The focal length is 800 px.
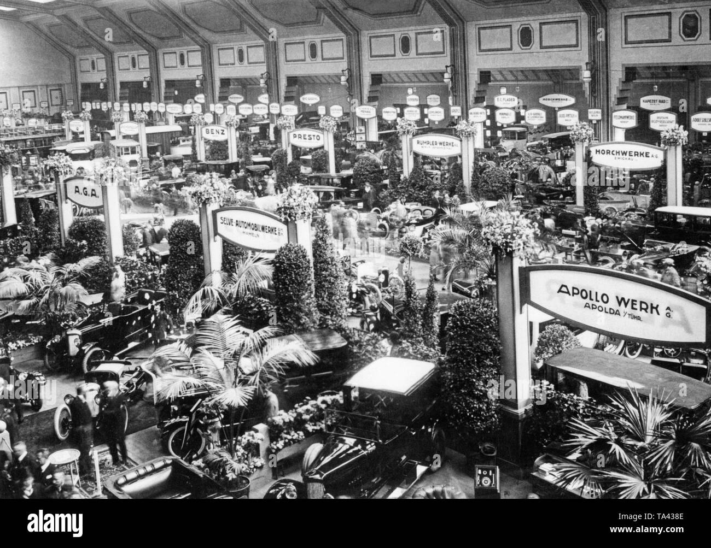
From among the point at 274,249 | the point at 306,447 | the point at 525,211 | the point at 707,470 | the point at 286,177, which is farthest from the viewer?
the point at 286,177

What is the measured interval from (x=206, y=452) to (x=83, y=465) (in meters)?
1.33

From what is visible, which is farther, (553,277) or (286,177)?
(286,177)

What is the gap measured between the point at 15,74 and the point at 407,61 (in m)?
10.9

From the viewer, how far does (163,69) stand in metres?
22.7

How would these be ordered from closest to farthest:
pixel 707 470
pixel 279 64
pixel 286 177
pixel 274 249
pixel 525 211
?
pixel 707 470 → pixel 274 249 → pixel 525 211 → pixel 286 177 → pixel 279 64

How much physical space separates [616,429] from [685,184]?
8303mm

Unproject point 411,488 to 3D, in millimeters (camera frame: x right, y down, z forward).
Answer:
(541, 2093, 7754)

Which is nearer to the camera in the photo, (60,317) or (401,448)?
(401,448)

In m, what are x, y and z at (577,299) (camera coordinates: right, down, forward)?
(2.06, 0.23, 7.40)

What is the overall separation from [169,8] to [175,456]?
43.5 ft

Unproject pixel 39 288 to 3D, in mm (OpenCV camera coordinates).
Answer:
(-4711, 212, 11875)

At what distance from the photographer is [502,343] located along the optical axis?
7883 mm

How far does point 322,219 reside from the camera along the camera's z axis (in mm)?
10961

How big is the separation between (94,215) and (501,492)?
367 inches

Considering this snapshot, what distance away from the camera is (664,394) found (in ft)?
23.5

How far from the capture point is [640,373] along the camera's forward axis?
7570 millimetres

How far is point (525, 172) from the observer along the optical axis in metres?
17.1

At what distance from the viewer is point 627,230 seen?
12773 mm

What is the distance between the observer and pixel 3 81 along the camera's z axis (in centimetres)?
1531

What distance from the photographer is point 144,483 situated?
803 cm

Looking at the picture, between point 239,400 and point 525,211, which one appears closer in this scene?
point 239,400

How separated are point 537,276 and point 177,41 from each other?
53.8 feet
